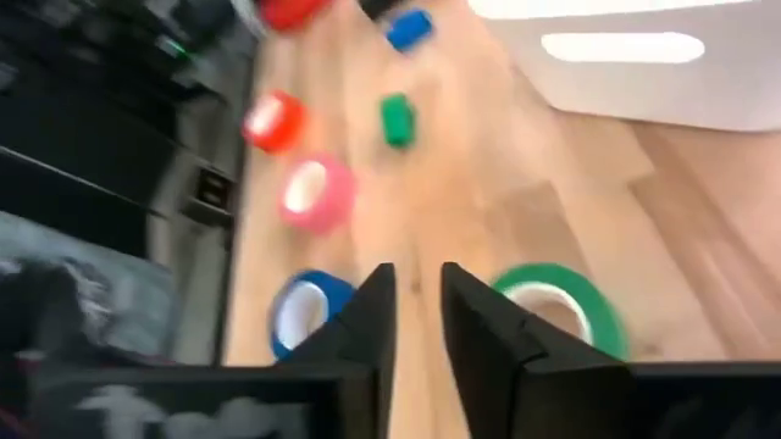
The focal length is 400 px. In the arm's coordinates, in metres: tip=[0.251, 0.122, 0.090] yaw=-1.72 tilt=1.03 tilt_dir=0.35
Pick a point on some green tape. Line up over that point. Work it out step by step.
Green tape: pixel (532, 274)
Where the gripper would land: (551, 346)
Gap right in the image ≈ 0.004 m
Gap up in the image ≈ 0.027 m
Image right, in the arm's axes = (cos(yaw), sin(yaw)) = (cos(-1.72), sin(-1.72)) = (-0.149, -0.989)
Image up, in the arm's axes = (-sin(yaw), cos(yaw)) = (0.989, -0.149)
Move = gap right × image right + gap up × image up = 0.004 × (-0.149, -0.989) + 0.027 × (0.989, -0.149) = (0.026, -0.008) m
New position = tip + move = (0.251, 0.122) + (0.026, -0.008) = (0.277, 0.114) m
Distance to move = √(0.026² + (-0.008)²) = 0.027 m
Lined up before moving (within 0.02 m)? 0.027 ≥ 0.02, so no
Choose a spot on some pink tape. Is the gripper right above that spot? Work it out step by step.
Pink tape: pixel (319, 189)
Where the gripper would land: (551, 346)
Gap right in the image ≈ -0.142 m
Gap up in the image ≈ 0.127 m
Image right, in the arm's axes = (cos(yaw), sin(yaw)) = (cos(-1.72), sin(-1.72)) = (-0.149, -0.989)
Image up, in the arm's axes = (-sin(yaw), cos(yaw)) = (0.989, -0.149)
Move = gap right × image right + gap up × image up = -0.142 × (-0.149, -0.989) + 0.127 × (0.989, -0.149) = (0.147, 0.122) m
New position = tip + move = (0.251, 0.122) + (0.147, 0.122) = (0.398, 0.244) m
Distance to move = √(0.147² + 0.122²) = 0.191 m
Lined up (within 0.02 m)? 0.191 ≥ 0.02, so no
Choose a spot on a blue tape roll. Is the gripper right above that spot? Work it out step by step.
Blue tape roll: pixel (315, 294)
Where the gripper would land: (551, 346)
Gap right in the image ≈ -0.134 m
Gap up in the image ≈ 0.045 m
Image right, in the arm's axes = (cos(yaw), sin(yaw)) = (cos(-1.72), sin(-1.72)) = (-0.149, -0.989)
Image up, in the arm's axes = (-sin(yaw), cos(yaw)) = (0.989, -0.149)
Move = gap right × image right + gap up × image up = -0.134 × (-0.149, -0.989) + 0.045 × (0.989, -0.149) = (0.064, 0.126) m
New position = tip + move = (0.251, 0.122) + (0.064, 0.126) = (0.315, 0.248) m
Distance to move = √(0.064² + 0.126²) = 0.141 m
Lined up (within 0.02 m)? 0.141 ≥ 0.02, so no
